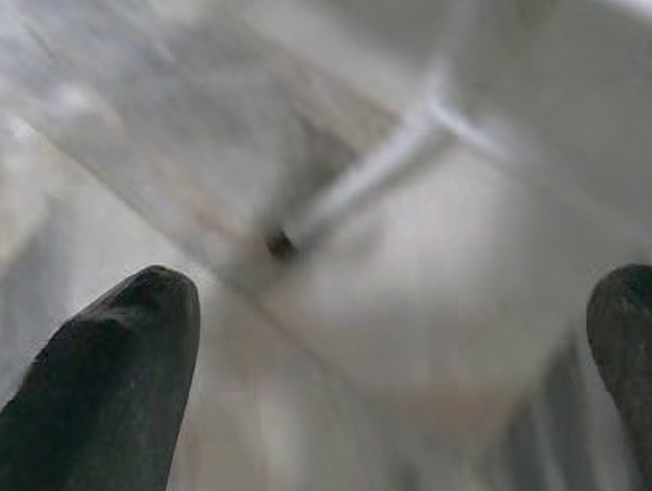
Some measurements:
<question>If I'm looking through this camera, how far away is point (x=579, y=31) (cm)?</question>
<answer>85.6</answer>
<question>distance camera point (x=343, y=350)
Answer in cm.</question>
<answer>72.6</answer>
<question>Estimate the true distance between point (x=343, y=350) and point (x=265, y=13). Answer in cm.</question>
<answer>52.8</answer>
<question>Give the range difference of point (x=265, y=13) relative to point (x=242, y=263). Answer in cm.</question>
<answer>16.9</answer>
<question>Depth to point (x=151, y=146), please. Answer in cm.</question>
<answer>89.2</answer>
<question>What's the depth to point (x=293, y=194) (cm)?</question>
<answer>82.7</answer>
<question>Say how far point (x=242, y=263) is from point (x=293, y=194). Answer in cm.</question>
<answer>10.9</answer>
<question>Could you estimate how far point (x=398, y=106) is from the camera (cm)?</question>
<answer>85.6</answer>
